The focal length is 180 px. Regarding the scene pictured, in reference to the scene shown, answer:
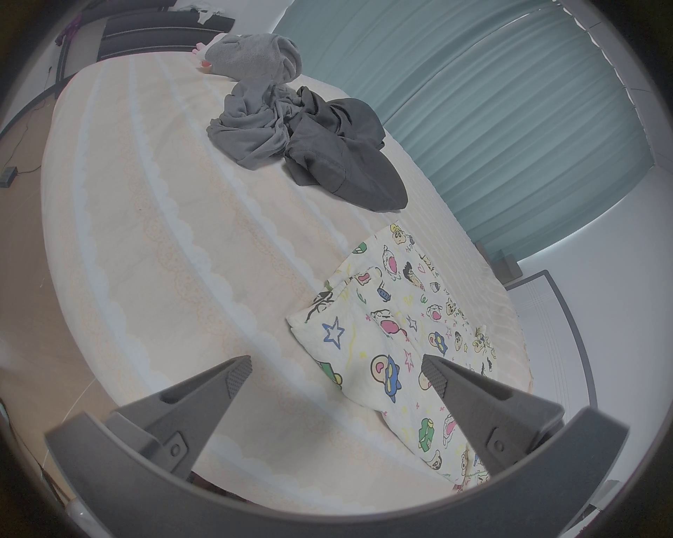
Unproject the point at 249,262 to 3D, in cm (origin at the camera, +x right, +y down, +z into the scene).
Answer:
(-7.6, -0.6, 15.0)

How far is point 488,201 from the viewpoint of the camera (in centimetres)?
115.7

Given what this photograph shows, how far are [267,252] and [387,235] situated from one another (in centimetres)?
21.8

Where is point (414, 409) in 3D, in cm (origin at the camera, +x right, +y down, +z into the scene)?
(9.4, 16.7, 17.3)

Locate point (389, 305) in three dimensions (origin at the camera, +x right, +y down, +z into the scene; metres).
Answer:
(0.068, 0.045, 0.223)

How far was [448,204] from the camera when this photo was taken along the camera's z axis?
133.6 centimetres

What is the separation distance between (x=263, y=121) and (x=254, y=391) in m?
0.276

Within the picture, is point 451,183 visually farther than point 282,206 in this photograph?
Yes

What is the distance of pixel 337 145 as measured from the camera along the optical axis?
0.232 metres

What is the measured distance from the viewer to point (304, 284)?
17.5 centimetres

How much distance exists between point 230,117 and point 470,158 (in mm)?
1608

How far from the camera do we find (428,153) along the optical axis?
1.189m

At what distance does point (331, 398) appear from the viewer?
0.454 ft

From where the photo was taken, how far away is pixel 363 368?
15.6 cm

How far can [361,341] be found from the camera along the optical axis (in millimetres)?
164

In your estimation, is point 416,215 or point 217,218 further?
point 416,215

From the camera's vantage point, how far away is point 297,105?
217 millimetres

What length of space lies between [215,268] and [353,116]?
399mm

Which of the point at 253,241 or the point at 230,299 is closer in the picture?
the point at 230,299

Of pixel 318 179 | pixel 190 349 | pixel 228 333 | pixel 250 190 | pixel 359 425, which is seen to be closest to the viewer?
pixel 190 349

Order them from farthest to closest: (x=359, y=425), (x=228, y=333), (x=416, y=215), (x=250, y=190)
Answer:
(x=416, y=215), (x=250, y=190), (x=359, y=425), (x=228, y=333)

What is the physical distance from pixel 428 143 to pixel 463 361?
1502 mm

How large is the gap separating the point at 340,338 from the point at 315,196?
19.3cm
